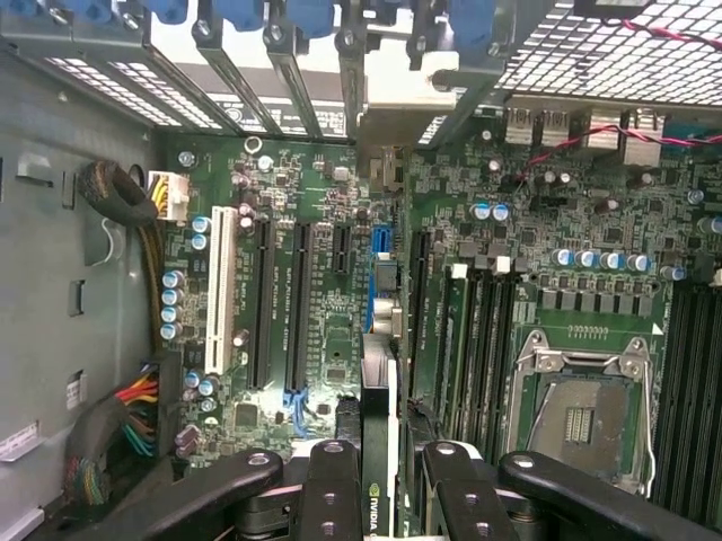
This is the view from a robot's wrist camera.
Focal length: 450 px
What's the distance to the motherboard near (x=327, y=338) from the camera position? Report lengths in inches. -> The depth of the motherboard near (x=327, y=338) is 9.4 inches.
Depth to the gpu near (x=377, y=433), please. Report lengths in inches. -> The gpu near (x=377, y=433) lies at roughly 5.0 inches from the camera.
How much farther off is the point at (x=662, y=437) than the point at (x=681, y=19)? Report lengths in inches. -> Depth-wise, the point at (x=662, y=437) exceeds the point at (x=681, y=19) by 4.8 inches.
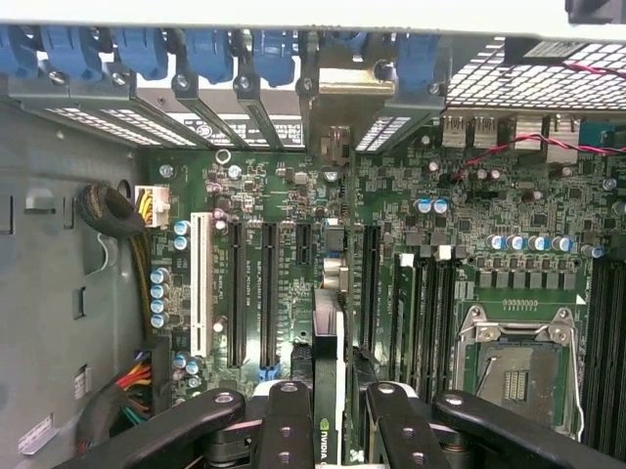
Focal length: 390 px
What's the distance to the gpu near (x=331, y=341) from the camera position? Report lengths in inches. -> The depth of the gpu near (x=331, y=341) is 5.1 inches.
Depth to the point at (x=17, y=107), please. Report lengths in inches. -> The point at (x=17, y=107) lies at roughly 5.4 inches from the camera.
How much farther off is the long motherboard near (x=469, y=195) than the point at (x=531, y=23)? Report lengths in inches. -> Depth-wise, the long motherboard near (x=469, y=195) exceeds the point at (x=531, y=23) by 5.9 inches.
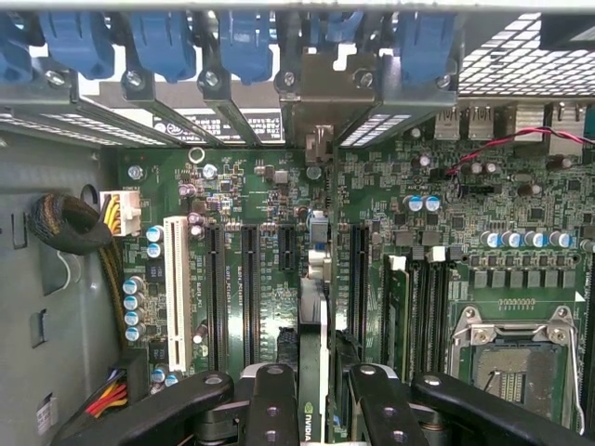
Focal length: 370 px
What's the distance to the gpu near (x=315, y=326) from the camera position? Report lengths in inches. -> The depth of the gpu near (x=315, y=326) is 5.3 inches.
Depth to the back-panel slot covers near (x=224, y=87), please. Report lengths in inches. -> The back-panel slot covers near (x=224, y=87) lies at roughly 3.8 inches from the camera.
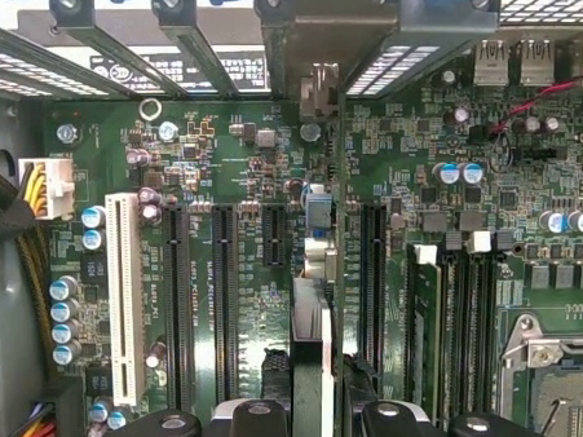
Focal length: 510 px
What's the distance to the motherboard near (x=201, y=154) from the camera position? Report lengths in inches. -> The depth of the motherboard near (x=201, y=154) is 8.2 inches.
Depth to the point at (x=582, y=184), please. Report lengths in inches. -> The point at (x=582, y=184) lies at roughly 8.4 inches from the camera.
